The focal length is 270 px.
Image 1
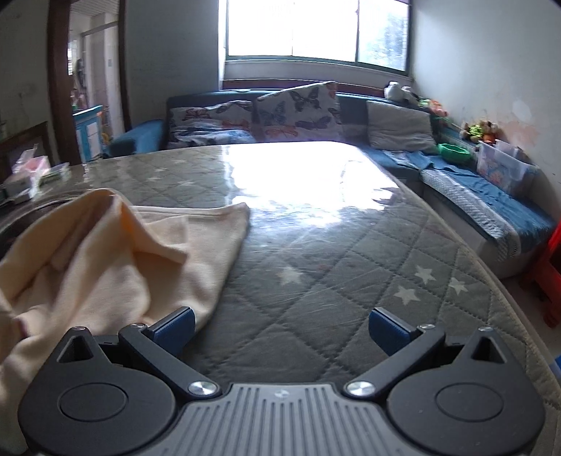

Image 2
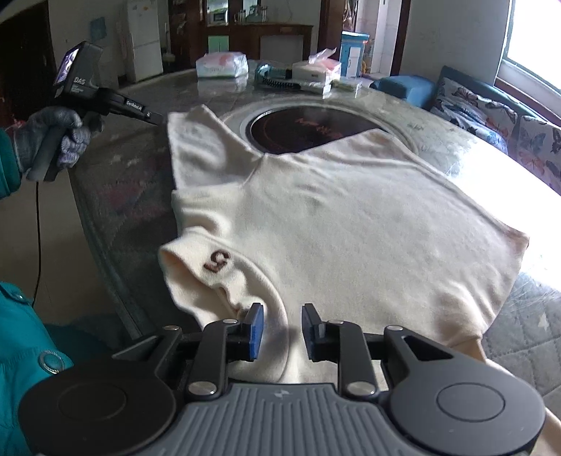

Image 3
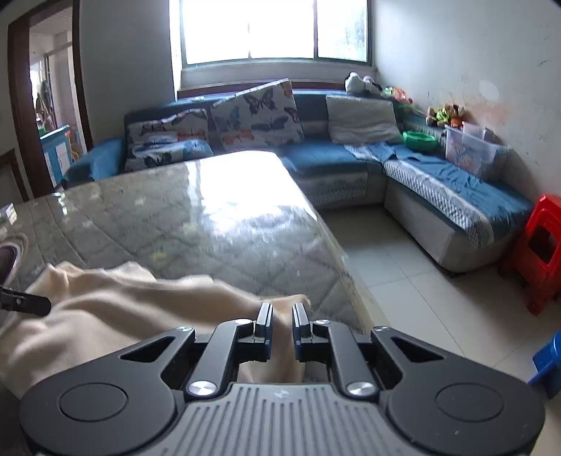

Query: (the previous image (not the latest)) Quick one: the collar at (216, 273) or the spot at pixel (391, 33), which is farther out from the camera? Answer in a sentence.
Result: Of the pair the spot at pixel (391, 33) and the collar at (216, 273), the one farther out is the spot at pixel (391, 33).
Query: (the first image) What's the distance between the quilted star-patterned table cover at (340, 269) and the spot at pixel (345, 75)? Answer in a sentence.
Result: The quilted star-patterned table cover at (340, 269) and the spot at pixel (345, 75) sit about 2716 mm from each other.
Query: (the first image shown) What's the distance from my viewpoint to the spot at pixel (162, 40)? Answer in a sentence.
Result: Seen from the camera, the spot at pixel (162, 40) lies at a depth of 1514 mm.
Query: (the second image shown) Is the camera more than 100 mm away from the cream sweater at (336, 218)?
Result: Yes.
